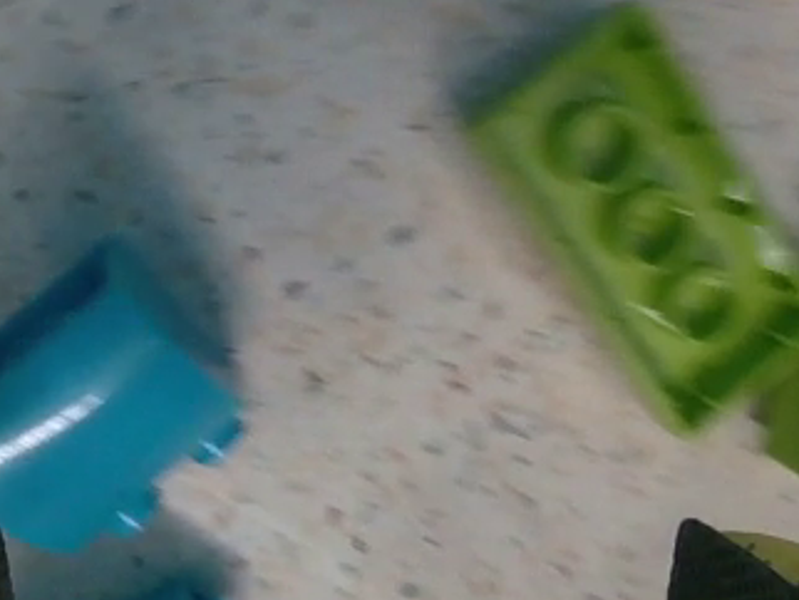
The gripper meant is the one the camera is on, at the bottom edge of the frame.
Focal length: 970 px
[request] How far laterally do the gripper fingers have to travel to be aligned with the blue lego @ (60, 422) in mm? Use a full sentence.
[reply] The TCP must translate sideways to align with the blue lego @ (60, 422), by 33 mm to the left.
